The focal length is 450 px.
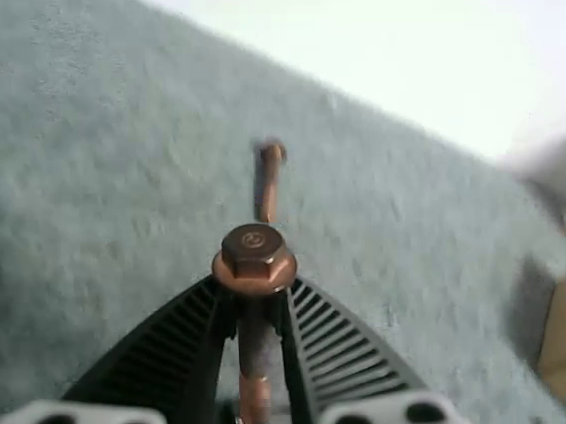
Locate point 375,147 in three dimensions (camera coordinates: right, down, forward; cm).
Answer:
(9.0, -6.2, 44.2)

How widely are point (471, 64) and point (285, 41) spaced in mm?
191

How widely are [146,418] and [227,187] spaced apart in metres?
0.241

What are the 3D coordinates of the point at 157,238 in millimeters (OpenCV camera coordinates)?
(-71, 15, 252)

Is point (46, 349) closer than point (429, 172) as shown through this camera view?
Yes

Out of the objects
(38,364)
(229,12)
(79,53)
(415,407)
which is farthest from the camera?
(229,12)

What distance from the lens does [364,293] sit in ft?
1.016

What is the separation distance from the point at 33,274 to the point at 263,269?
0.147 metres

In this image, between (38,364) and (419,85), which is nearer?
(38,364)

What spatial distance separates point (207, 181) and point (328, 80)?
0.226 meters

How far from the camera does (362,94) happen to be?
1.584 ft

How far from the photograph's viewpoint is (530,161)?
56.8cm

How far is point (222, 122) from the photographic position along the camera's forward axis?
346 mm

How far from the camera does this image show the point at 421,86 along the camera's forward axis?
48.0 cm

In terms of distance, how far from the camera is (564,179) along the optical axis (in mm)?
592

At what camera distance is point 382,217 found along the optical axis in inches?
14.83

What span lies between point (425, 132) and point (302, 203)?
0.821ft

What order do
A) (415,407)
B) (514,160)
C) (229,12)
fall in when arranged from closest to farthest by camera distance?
(415,407), (229,12), (514,160)

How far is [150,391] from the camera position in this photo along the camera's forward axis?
0.081 m

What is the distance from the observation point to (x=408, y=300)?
0.328 meters

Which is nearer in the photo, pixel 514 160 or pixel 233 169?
pixel 233 169

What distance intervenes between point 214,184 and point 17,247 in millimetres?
125

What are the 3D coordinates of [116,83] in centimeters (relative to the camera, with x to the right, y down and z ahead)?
(-11.7, -9.0, 31.4)
